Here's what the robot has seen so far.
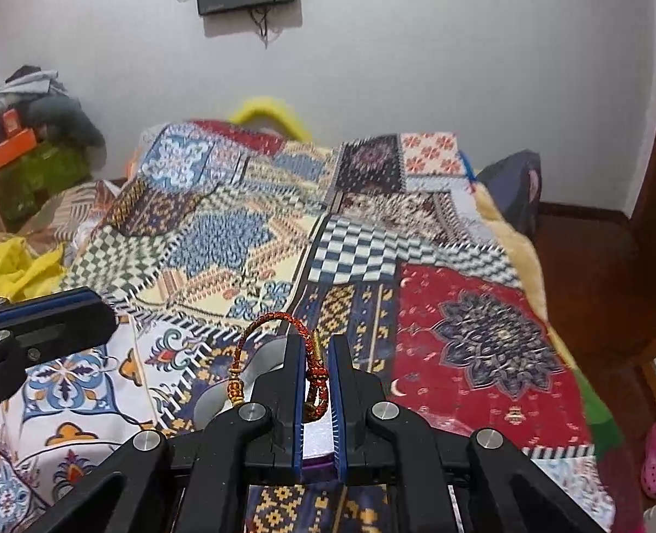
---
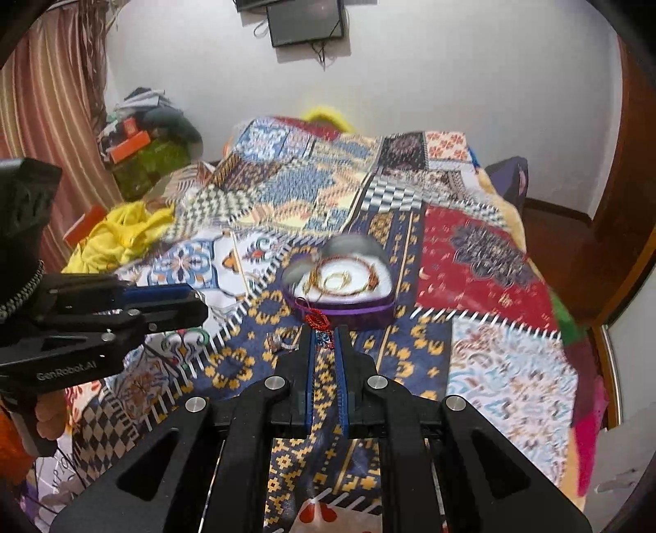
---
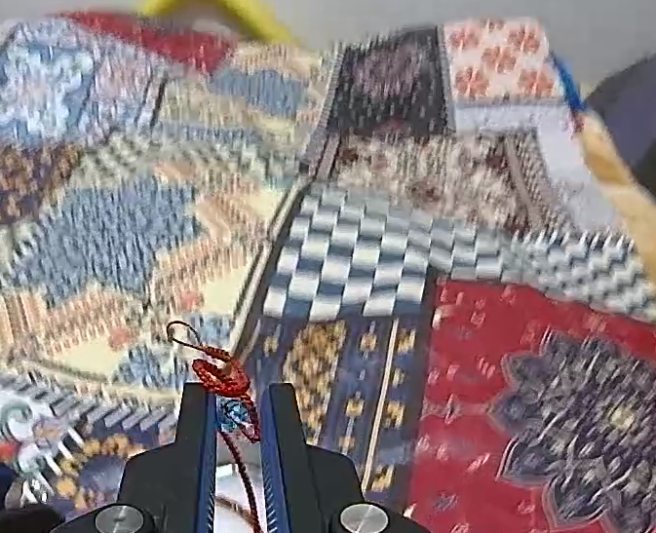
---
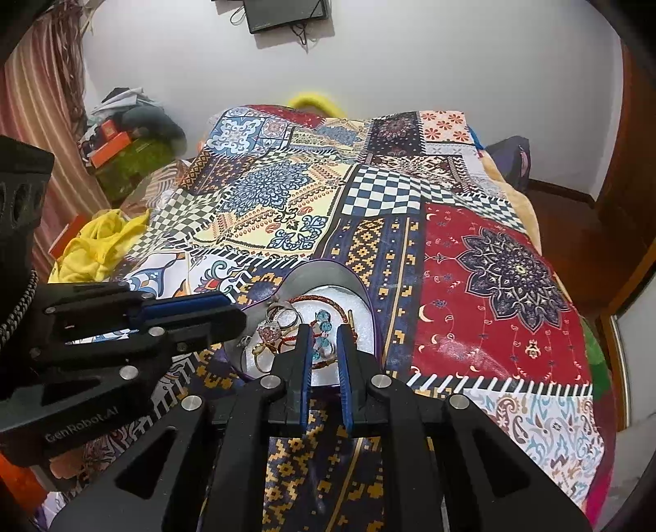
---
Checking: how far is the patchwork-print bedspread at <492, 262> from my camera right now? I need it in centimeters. 17.8 centimeters.
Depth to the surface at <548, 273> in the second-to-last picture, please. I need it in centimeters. 36.6 centimeters.
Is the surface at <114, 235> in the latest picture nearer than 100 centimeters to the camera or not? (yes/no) Yes.
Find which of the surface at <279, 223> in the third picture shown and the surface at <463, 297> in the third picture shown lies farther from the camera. The surface at <279, 223> in the third picture shown.
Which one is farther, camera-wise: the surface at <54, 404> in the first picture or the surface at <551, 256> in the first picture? The surface at <551, 256> in the first picture.
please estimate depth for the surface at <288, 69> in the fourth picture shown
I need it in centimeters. 101.6 centimeters.
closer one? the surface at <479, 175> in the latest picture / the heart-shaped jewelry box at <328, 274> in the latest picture The heart-shaped jewelry box at <328, 274> in the latest picture.
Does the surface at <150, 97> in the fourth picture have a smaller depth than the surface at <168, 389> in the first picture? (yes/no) No.
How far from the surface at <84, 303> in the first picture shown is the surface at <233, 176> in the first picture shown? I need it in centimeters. 53.8 centimeters.
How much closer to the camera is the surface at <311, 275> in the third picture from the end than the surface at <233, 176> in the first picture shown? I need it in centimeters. 36.3 centimeters.
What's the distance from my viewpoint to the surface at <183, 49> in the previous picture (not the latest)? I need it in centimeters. 72.8 centimeters.
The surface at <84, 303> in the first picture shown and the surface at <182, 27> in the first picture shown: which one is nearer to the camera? The surface at <84, 303> in the first picture shown.
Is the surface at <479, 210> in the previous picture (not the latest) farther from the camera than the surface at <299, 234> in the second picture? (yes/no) Yes.
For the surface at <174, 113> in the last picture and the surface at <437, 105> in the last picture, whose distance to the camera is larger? The surface at <174, 113> in the last picture.
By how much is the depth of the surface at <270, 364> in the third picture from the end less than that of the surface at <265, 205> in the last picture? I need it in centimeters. 10.0 centimeters.
